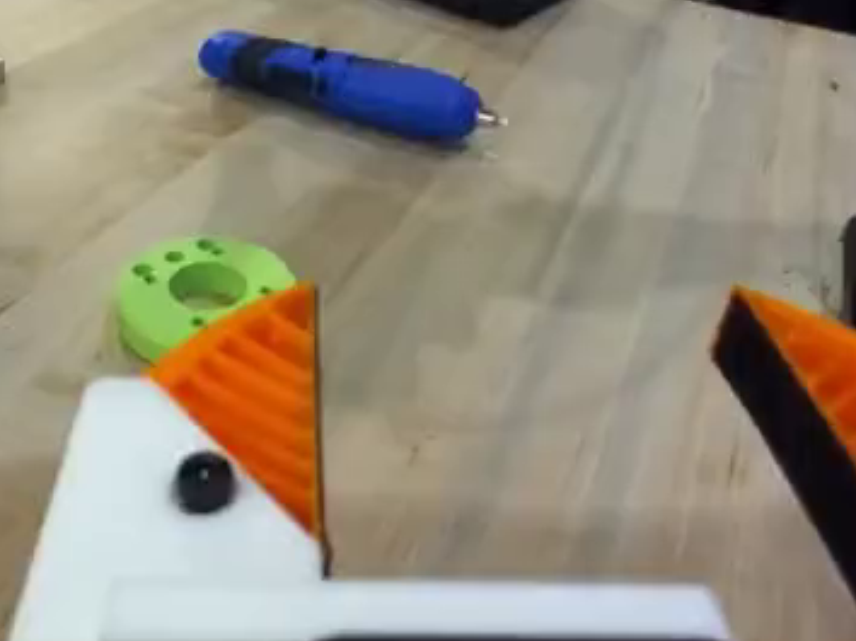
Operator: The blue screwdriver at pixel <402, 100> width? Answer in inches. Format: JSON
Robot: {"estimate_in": 1.6}
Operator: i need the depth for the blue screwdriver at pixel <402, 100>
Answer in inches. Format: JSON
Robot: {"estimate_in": 22.8}
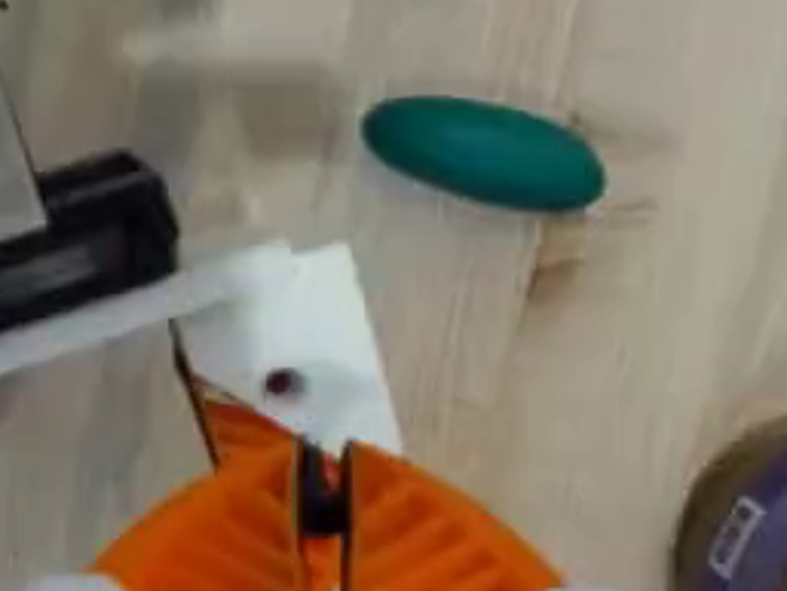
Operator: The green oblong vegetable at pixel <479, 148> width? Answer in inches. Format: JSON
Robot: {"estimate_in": 1.3}
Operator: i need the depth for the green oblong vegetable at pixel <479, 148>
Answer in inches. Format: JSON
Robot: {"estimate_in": 15.2}
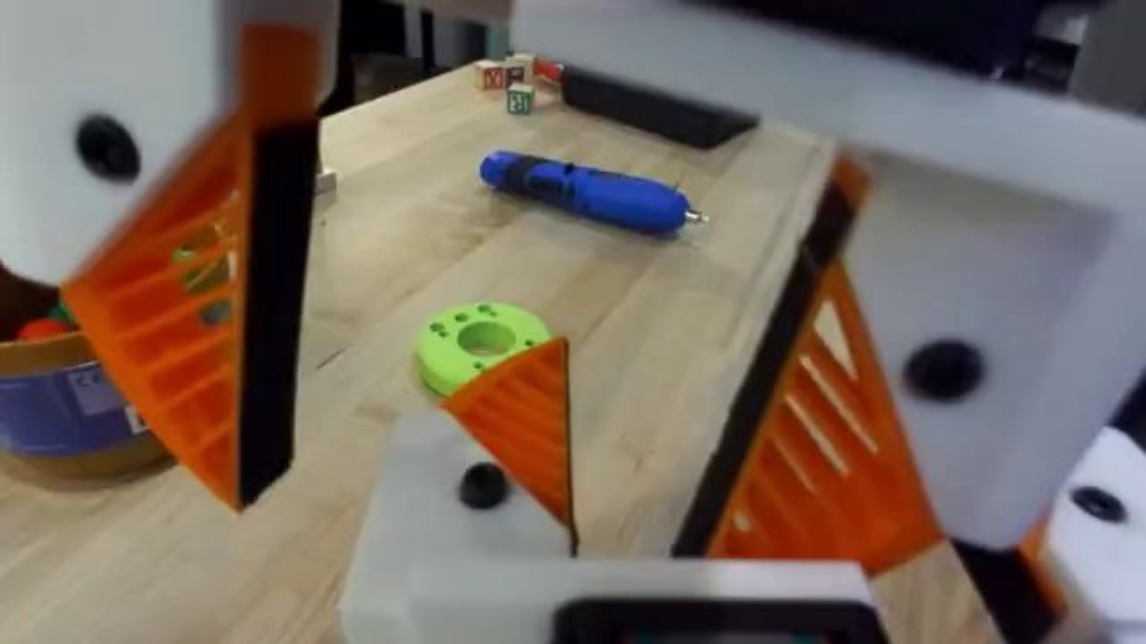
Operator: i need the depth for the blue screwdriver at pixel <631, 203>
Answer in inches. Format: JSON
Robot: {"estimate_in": 22.8}
